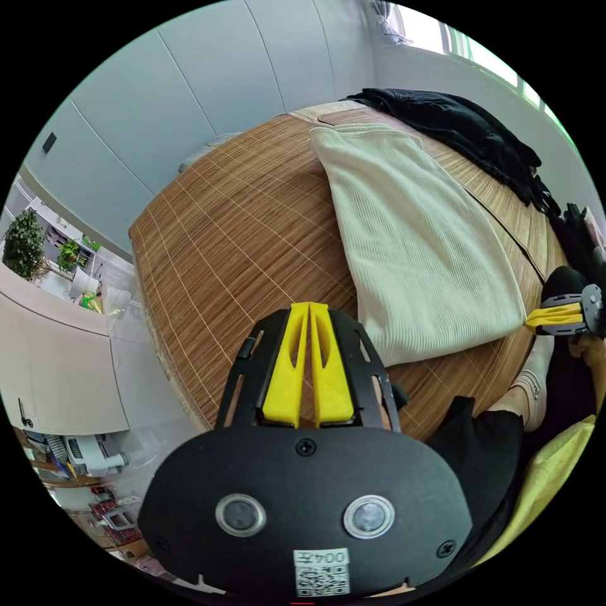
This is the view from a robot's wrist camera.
> the camera and the surface at <341, 455> more than 8 centimeters apart? (yes/no)
No
> what is distance between the surface at <341, 455> and the surface at <446, 333>
(in centimeters)
Approx. 28.5 centimeters
> What distance separates the surface at <202, 243> from the camera (centimeters)?
Approx. 40.4 centimeters
> Between the surface at <202, 243> and the surface at <274, 257>, how far is it (centimeters)?
Approx. 22.2 centimeters
> Now find how far the surface at <382, 301> is from the surface at <445, 356>. (in centimeters)
Approx. 16.8 centimeters
> Need to know the nearer one: the surface at <445, 356> or the surface at <380, 231>.
The surface at <445, 356>
> Please tell me the depth of the surface at <446, 333> as seen from the camera. (in centimeters)
Approx. 23.2 centimeters
